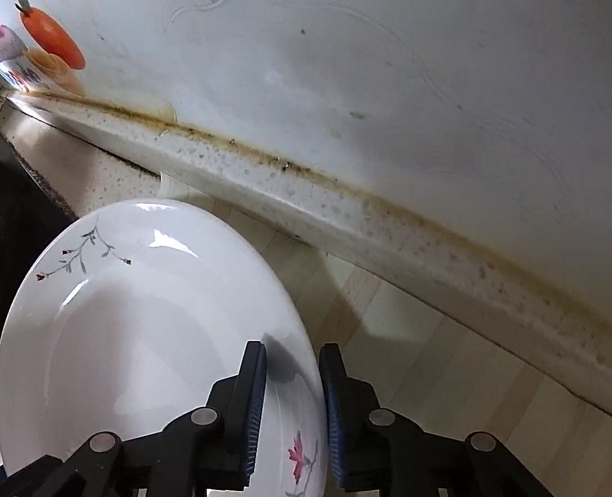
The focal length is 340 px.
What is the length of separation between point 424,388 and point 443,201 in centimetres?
7.3

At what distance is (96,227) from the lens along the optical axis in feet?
0.490

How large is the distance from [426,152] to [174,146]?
0.114 metres

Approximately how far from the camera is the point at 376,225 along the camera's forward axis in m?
0.104

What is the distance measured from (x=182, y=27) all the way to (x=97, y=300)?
0.477ft

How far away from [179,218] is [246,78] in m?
0.075

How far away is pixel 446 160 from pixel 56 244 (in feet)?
0.610

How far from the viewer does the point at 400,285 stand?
12.2cm

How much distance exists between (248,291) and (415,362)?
0.226 feet

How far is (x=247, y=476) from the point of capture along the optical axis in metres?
0.061

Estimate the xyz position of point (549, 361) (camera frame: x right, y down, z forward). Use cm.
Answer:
(8.6, 3.8, 9.0)

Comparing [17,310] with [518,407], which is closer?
[518,407]

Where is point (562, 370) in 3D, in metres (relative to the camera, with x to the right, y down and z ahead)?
(0.093, 0.041, 0.089)

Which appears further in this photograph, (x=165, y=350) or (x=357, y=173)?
(x=165, y=350)

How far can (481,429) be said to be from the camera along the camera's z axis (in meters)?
0.102

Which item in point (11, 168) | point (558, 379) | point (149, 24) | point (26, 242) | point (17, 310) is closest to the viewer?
point (149, 24)

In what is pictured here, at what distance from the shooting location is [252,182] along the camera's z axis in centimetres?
12.2

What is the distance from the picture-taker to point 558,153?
4.5 cm

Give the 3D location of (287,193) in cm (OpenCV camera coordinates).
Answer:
(-0.6, -1.9, 11.6)

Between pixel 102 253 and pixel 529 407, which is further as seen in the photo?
pixel 102 253

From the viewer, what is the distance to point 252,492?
10.6 centimetres

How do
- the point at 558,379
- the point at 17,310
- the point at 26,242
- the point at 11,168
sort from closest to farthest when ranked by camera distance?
1. the point at 558,379
2. the point at 17,310
3. the point at 26,242
4. the point at 11,168

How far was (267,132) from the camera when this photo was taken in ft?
0.341
